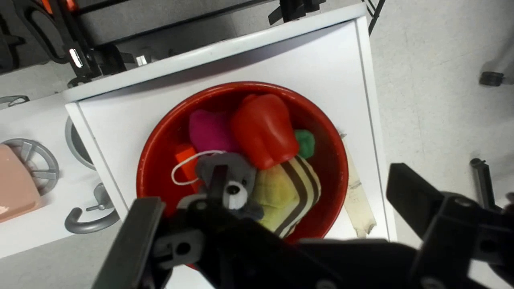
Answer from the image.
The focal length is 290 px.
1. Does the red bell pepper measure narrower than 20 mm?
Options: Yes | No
No
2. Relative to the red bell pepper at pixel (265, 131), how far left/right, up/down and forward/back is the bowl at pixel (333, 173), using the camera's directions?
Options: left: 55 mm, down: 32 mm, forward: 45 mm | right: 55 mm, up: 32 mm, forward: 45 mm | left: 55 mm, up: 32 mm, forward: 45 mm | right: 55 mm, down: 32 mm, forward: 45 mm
right: 55 mm, down: 32 mm, forward: 45 mm
